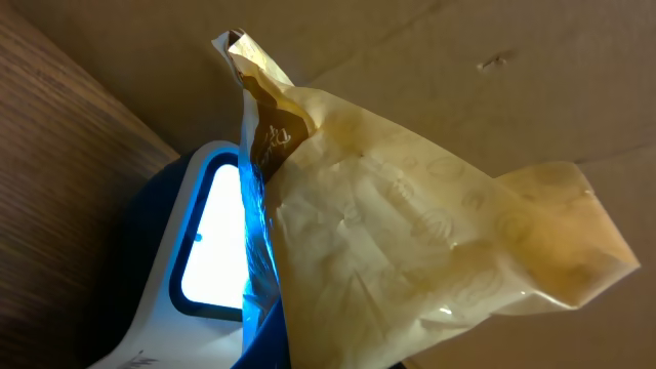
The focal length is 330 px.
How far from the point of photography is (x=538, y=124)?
210 mm

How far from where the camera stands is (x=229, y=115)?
242mm

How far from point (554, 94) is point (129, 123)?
278 mm

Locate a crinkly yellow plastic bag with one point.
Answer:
[410, 255]

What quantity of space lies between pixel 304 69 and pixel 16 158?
165 mm

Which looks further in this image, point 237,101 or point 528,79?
point 237,101

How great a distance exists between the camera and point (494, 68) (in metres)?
0.19

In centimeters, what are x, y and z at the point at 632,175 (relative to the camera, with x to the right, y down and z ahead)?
(20.9, -0.5, 22.4)

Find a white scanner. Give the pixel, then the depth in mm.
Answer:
[205,241], 163 mm

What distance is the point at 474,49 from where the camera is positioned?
0.613 feet

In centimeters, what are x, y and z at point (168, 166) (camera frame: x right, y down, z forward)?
(-8.8, -0.9, 18.6)

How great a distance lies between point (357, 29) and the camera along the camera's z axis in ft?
0.62

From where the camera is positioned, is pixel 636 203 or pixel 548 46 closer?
pixel 548 46

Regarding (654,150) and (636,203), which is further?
(636,203)

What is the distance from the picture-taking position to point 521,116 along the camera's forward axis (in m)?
0.21

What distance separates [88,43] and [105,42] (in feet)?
0.04

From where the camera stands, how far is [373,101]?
0.716 feet

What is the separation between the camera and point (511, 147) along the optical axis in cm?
22.4

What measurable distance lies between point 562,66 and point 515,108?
1.25 inches
